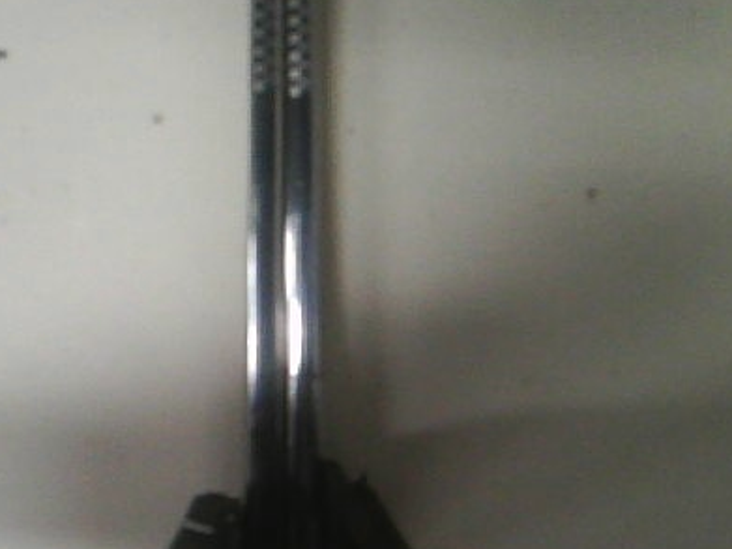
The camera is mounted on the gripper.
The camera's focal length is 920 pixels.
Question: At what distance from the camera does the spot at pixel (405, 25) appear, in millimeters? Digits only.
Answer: 116

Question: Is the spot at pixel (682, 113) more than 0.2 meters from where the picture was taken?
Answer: no

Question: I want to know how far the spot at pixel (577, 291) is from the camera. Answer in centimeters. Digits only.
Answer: 12.1

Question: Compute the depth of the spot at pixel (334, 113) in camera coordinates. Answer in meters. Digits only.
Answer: 0.118

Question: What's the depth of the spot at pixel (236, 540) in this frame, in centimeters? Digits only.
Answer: 9.9

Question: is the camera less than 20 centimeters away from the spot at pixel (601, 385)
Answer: yes

